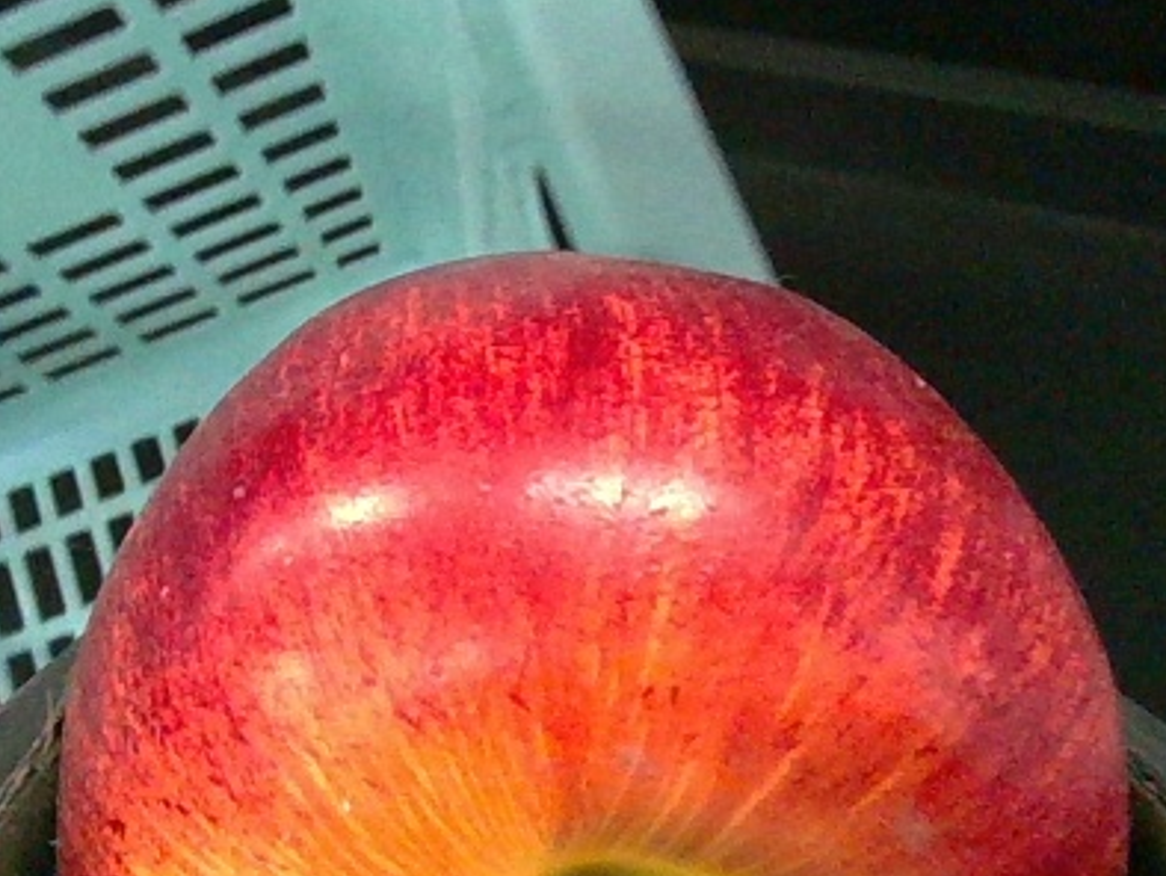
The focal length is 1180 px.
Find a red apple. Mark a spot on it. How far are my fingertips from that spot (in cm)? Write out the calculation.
Where the fingertips would meet: pixel (560, 681), depth ≈ 10.0 cm
Red apple: pixel (596, 705), depth ≈ 6.1 cm
Ahead = object depth - fingertip depth = 6.1 - 10.0 = -3.9 cm
Right of the fingertips ≈ -0.1 cm
Down from the fingertips ≈ -0.7 cm
Straight-line distance = √(ahead² + right² + down²) = √((-3.9)² + (-0.1)² + (-0.7)²) = 4.0 cm
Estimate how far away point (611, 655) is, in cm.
6.1
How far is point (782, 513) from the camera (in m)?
0.063
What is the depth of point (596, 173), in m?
0.157
